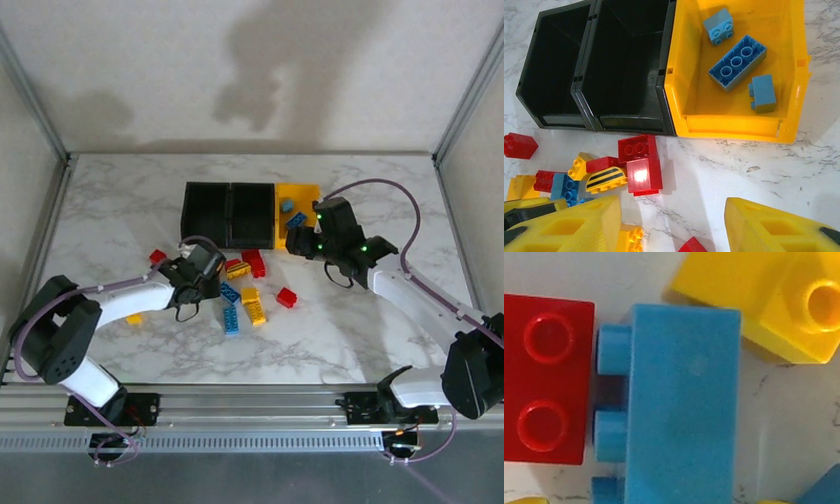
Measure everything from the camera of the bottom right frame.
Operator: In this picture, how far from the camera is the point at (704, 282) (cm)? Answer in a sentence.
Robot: The estimated depth of the point at (704, 282) from the camera is 9.9 cm.
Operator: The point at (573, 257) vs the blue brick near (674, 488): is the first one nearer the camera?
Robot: no
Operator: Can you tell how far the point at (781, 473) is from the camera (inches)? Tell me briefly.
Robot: The point at (781, 473) sits 4.8 in from the camera.
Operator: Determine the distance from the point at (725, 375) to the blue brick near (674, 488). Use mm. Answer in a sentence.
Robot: A straight line from the point at (725, 375) to the blue brick near (674, 488) would be 21 mm long.
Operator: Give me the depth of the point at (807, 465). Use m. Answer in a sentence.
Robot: Measured from the camera, the point at (807, 465) is 0.122 m away.
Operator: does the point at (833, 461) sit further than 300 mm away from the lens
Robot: no
